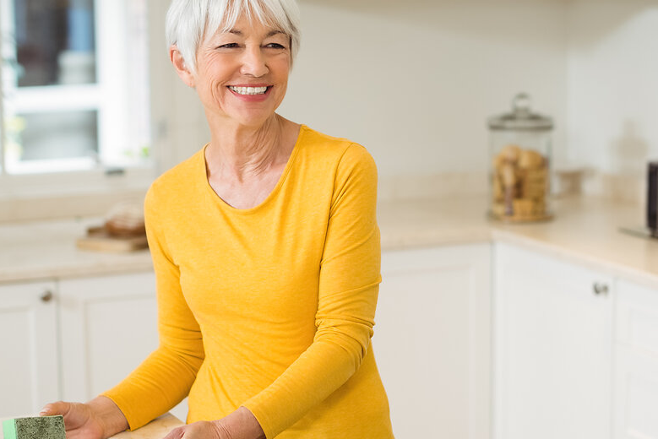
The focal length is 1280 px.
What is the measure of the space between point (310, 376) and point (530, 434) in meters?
1.79

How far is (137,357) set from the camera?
318 centimetres

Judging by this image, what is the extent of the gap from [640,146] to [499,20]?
620mm

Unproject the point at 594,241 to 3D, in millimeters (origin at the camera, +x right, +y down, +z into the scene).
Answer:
(682, 55, 3246)

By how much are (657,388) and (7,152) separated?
1922 millimetres

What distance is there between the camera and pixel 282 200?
1818 mm

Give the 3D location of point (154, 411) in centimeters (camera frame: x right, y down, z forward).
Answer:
(-26, 28, 190)

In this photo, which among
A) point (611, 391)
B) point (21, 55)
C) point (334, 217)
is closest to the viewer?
point (334, 217)

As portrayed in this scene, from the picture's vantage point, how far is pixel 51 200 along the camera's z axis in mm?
3662

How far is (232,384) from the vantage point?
1872 millimetres

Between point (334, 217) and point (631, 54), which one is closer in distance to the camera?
point (334, 217)

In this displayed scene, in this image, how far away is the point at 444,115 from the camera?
402 cm

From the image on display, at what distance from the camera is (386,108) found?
3.94 metres

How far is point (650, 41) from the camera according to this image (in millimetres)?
3732

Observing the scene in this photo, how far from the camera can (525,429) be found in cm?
341

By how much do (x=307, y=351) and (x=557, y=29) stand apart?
261 cm

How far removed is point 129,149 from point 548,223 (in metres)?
1.26

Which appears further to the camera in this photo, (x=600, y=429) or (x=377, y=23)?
(x=377, y=23)

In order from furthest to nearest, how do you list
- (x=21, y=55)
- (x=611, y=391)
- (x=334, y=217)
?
(x=21, y=55) > (x=611, y=391) > (x=334, y=217)

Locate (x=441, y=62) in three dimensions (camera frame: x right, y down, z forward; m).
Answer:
(0.35, -0.49, 3.99)

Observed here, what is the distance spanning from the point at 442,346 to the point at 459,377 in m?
0.11

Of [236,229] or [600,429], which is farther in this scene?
[600,429]

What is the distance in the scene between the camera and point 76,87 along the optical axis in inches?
145
